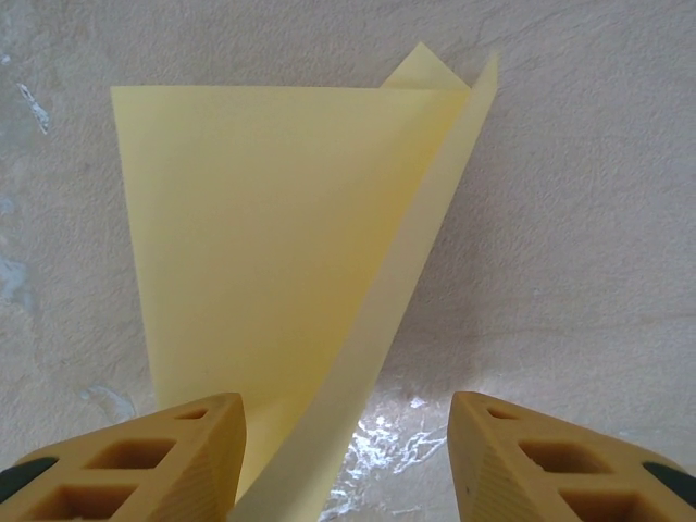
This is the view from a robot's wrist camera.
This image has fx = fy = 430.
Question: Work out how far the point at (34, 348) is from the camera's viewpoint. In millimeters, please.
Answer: approx. 113 mm

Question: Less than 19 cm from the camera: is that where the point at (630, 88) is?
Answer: yep

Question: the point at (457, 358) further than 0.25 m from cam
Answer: nope

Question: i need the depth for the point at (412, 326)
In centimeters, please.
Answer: approx. 11.1 cm

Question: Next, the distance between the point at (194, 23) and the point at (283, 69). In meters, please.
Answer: approx. 0.023 m

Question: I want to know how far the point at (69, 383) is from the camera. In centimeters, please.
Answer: approx. 11.5 cm

